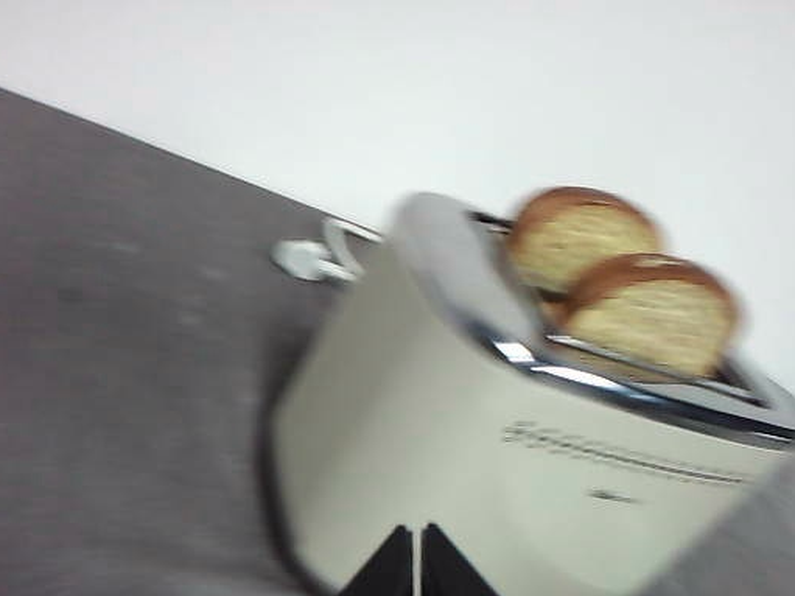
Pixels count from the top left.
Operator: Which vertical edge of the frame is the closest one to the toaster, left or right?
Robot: right
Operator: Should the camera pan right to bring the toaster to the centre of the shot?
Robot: yes
